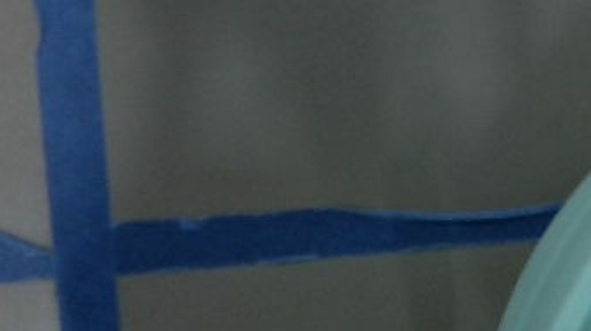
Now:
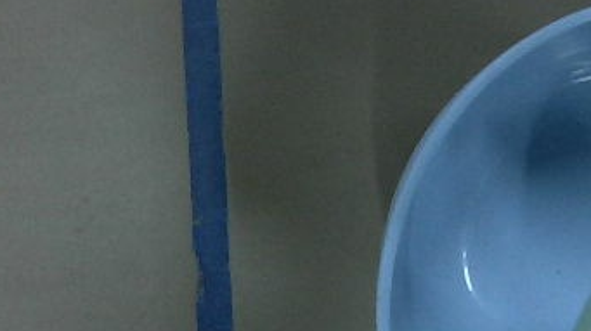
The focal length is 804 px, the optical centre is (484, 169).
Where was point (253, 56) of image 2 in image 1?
out of view
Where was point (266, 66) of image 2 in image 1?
out of view
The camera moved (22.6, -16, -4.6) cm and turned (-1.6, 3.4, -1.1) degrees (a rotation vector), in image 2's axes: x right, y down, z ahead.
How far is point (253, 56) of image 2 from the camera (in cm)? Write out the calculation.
Match in image 1: out of view, so can't triangulate
Depth by eye ≈ 23.7 cm
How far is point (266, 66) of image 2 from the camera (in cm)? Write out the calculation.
Match in image 1: out of view, so can't triangulate
Depth by eye ≈ 23.8 cm
